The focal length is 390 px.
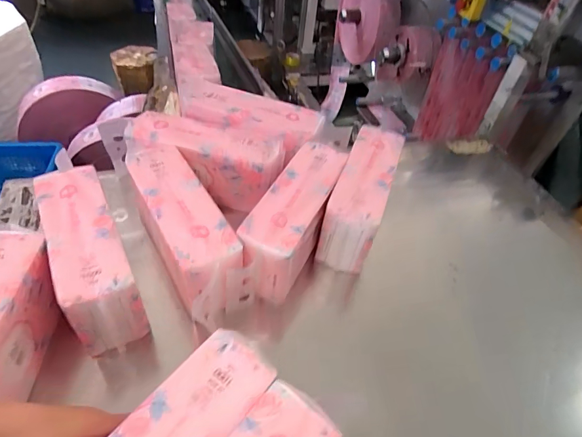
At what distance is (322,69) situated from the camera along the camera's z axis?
8.320 ft

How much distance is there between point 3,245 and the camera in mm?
489

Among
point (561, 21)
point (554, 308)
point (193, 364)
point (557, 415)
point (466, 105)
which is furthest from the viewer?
point (466, 105)

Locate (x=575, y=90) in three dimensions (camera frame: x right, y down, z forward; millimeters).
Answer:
(944, -426, 1289)

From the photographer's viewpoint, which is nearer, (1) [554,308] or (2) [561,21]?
(1) [554,308]

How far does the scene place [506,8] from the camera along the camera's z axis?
1213mm

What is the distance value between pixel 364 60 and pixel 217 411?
2.340 metres

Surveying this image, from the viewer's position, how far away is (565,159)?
4.412ft

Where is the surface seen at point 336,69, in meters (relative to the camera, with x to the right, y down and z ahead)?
(0.300, -0.978, 2.555)

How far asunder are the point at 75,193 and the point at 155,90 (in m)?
0.542

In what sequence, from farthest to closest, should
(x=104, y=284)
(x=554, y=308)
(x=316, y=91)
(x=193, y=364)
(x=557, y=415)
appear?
(x=316, y=91) > (x=554, y=308) > (x=557, y=415) > (x=104, y=284) > (x=193, y=364)

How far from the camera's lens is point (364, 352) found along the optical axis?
0.793 meters

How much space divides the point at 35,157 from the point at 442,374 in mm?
1405

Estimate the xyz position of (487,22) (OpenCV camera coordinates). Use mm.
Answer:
(640, -638, 1264)

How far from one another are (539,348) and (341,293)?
399mm

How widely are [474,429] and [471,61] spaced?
49.51 inches

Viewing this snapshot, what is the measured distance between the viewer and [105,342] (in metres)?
0.518

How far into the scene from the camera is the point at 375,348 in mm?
799

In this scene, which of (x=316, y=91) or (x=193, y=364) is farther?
(x=316, y=91)

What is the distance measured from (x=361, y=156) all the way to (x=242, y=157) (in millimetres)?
208

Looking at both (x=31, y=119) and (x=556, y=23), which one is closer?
(x=556, y=23)

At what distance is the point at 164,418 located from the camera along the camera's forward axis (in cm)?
36.8

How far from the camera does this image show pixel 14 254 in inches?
19.07
